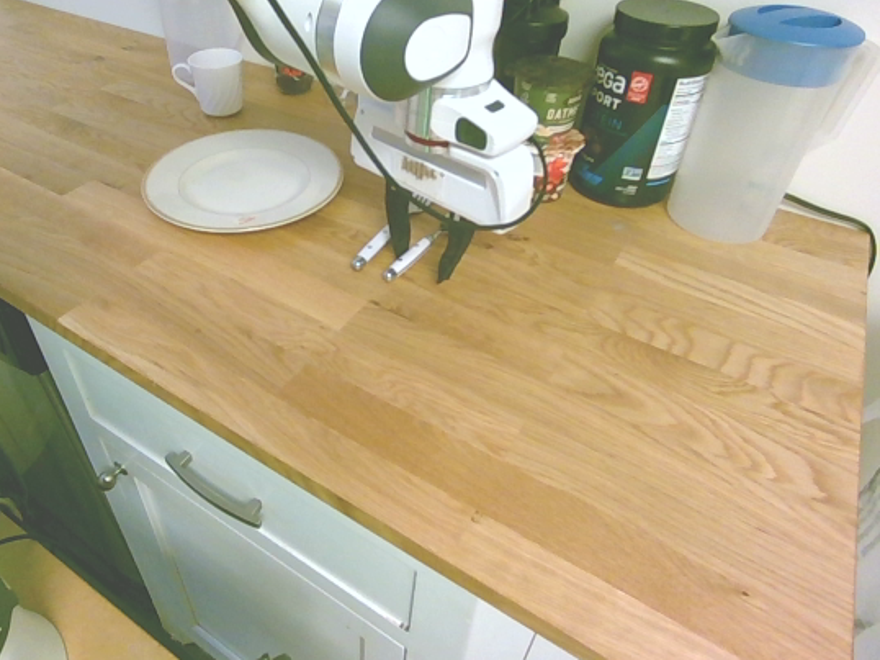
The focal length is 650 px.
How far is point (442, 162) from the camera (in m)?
0.60
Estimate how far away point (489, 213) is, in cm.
57.8
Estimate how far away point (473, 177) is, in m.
0.58
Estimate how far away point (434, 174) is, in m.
0.61
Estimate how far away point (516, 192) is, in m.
0.56
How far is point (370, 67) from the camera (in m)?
0.45
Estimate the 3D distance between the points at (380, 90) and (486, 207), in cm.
16.8
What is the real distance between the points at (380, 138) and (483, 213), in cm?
13.3
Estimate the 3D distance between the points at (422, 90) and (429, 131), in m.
0.08
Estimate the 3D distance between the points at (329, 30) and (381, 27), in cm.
4.3
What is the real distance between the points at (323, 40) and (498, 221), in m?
0.22
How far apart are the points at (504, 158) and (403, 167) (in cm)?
11.9
